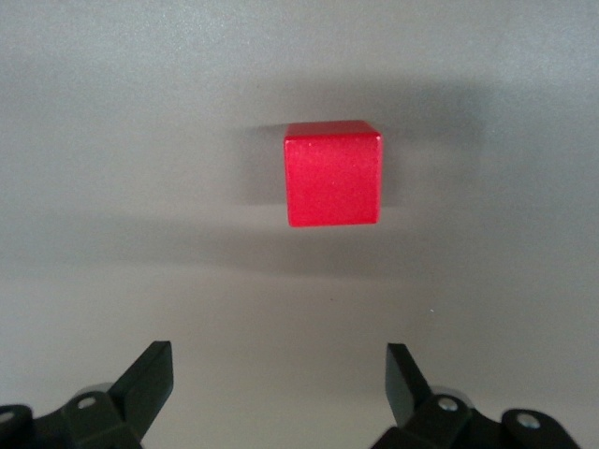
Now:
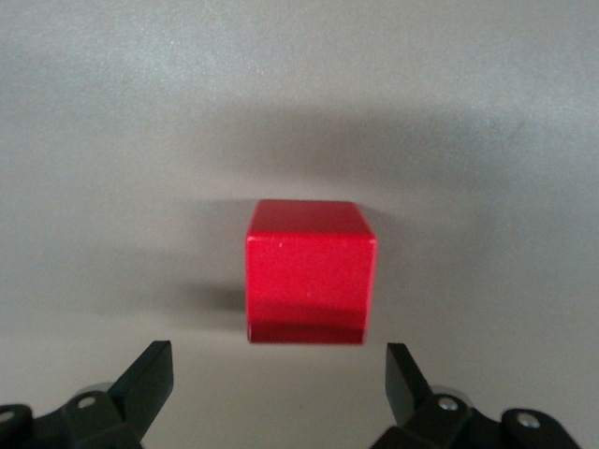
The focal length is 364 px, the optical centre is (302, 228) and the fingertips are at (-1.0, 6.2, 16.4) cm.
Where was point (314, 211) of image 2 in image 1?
[333, 126]
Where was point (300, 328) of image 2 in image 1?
[328, 211]
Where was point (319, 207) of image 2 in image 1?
[338, 123]
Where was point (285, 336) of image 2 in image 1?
[317, 218]
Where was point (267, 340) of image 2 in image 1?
[303, 223]
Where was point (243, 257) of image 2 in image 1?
[283, 159]
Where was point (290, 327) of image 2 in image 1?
[320, 211]
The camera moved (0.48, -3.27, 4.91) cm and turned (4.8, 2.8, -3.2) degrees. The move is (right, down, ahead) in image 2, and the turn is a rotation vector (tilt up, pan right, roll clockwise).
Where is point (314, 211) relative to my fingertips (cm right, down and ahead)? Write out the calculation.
Same point in image 1: (333, 126)
Lens distortion: small
Without the rotation = (333, 126) rotated by (-4.8, -2.8, 3.2) degrees = (319, 160)
Disparity in y = 160 - 211 = -51 px
Pixels from centre = 160 - 228 = -68 px
Depth = (focal length * move down - pixels from centre * move ahead) / disparity = (364 * (-3.27) - (-68) * 4.91) / (-51) = (-1190.28 - (-333.88)) / (-51) = -856.4 / (-51) = 16.8 cm
Right of the camera = (x - centre x) * depth / focal length = (314 - 302) * 16.8 / 364 = 0.6 cm
Down from the camera = (y - centre y) * depth / focal length = (211 - 228) * 16.8 / 364 = -0.8 cm
From the fingertips = (right, down, depth) - fingertips = (0.6, -0.8, 16.8) - (-1.0, 6.2, 16.4) = (1.6, -7.0, 0.4) cm
Between the fingers? no
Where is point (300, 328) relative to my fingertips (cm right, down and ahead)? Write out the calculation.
Same point in image 1: (328, 211)
Lens distortion: small
Without the rotation = (328, 211) rotated by (-4.8, -2.8, 3.2) degrees = (310, 242)
Disparity in y = 242 - 328 = -86 px
Pixels from centre = 242 - 228 = 14 px
Depth = (focal length * move down - pixels from centre * move ahead) / disparity = (364 * (-3.27) - 14 * 4.91) / (-86) = (-1190.28 - 68.74) / (-86) = -1259.02 / (-86) = 14.6 cm
Right of the camera = (x - centre x) * depth / focal length = (300 - 302) * 14.6 / 364 = -0.1 cm
Down from the camera = (y - centre y) * depth / focal length = (328 - 228) * 14.6 / 364 = 4.0 cm
From the fingertips = (right, down, depth) - fingertips = (-0.1, 4.0, 14.6) - (-1.0, 6.2, 16.4) = (0.9, -2.2, -1.8) cm
Between the fingers? no
